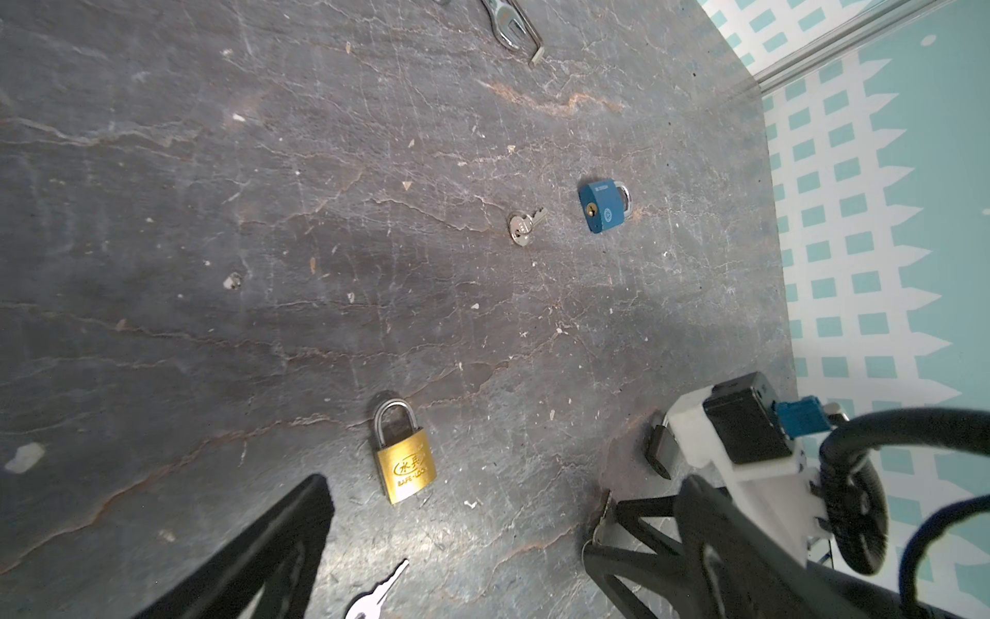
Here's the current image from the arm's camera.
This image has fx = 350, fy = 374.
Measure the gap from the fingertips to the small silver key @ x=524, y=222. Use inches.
7.1in
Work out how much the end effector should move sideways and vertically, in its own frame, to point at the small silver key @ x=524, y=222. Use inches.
0.7in to the right, 1.0in up
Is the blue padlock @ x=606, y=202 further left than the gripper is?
No
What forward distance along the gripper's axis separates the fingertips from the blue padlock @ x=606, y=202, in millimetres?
222mm
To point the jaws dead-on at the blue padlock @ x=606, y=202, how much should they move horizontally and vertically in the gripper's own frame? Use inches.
3.5in to the right, 1.1in up
